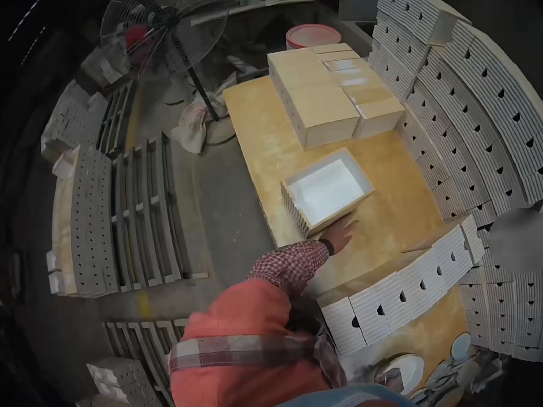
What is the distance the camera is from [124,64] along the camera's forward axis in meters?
1.713

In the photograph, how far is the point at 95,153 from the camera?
4.077 feet

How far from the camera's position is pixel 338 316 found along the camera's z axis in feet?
1.260

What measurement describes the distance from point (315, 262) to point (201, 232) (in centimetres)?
104.3

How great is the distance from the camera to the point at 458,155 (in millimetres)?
419

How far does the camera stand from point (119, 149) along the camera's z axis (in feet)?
5.009

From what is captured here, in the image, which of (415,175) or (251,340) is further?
(415,175)

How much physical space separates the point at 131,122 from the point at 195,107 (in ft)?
2.669

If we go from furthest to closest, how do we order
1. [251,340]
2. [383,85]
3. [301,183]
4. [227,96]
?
[227,96], [383,85], [301,183], [251,340]

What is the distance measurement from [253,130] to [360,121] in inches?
15.29

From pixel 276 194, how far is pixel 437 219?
590 millimetres

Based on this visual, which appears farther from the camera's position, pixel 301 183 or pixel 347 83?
pixel 347 83

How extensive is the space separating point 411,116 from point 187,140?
1.461 metres

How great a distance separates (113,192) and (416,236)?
1.975 meters

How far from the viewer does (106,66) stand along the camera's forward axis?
1.578 m

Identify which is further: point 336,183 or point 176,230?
point 176,230

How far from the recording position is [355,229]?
1.960ft

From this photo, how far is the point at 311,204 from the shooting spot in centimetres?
53.8

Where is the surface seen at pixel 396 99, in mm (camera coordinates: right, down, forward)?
(458, -383, 598)

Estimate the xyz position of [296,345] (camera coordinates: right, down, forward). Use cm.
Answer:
(2.6, 15.7, 19.1)

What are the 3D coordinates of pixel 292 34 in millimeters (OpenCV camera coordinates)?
(100, -888, 831)

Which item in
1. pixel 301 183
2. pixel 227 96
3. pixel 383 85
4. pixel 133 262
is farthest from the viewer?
pixel 133 262

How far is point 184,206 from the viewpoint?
1427 mm
